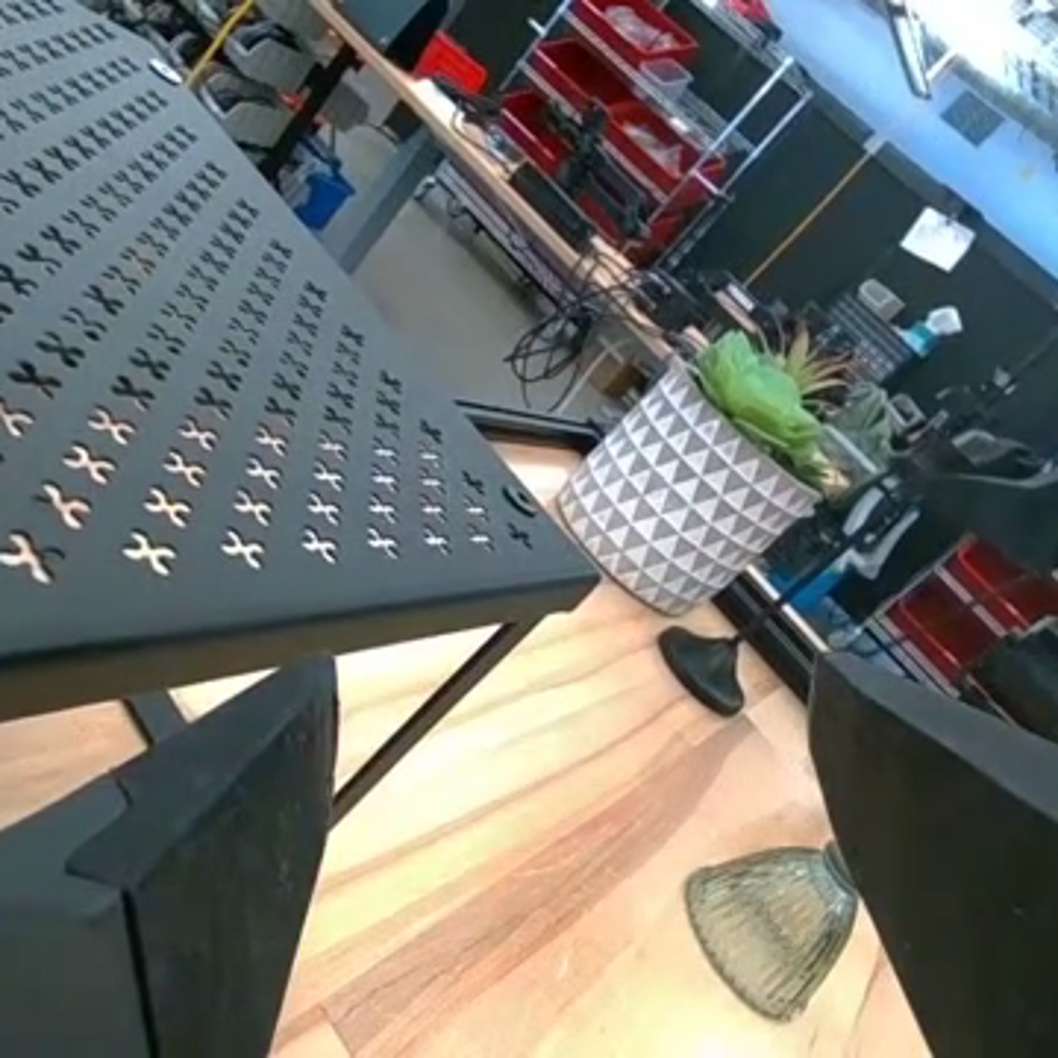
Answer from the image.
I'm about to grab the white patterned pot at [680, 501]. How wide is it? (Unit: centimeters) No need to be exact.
Maybe 13 centimeters.

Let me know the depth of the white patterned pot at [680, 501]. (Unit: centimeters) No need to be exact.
Roughly 60 centimeters.

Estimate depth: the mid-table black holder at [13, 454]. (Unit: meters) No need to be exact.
0.11 meters from the camera.

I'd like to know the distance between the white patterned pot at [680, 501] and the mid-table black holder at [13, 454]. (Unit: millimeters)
520 millimeters or so.

